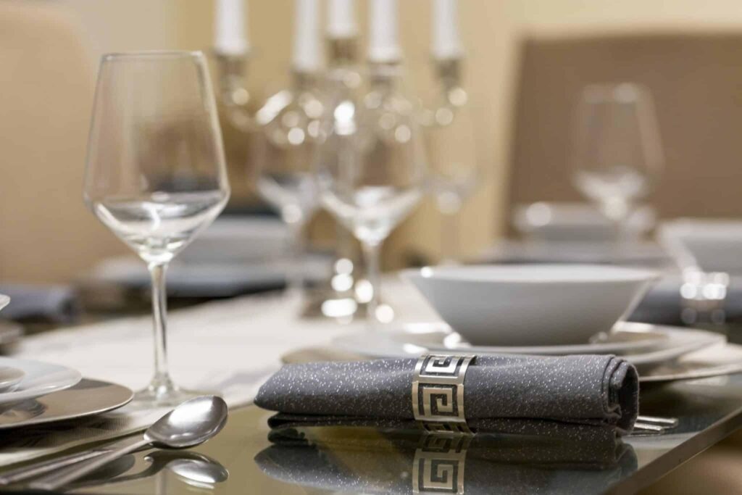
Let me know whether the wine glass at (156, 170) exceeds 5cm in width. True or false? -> true
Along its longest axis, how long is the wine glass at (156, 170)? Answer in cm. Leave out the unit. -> 22.5
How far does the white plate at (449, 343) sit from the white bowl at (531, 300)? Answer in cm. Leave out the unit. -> 8.9
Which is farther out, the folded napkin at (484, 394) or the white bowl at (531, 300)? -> white bowl
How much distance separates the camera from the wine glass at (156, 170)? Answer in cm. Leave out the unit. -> 118.1
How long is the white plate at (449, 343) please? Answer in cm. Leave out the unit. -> 26.5
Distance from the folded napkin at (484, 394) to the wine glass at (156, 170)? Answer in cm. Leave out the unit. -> 28.2
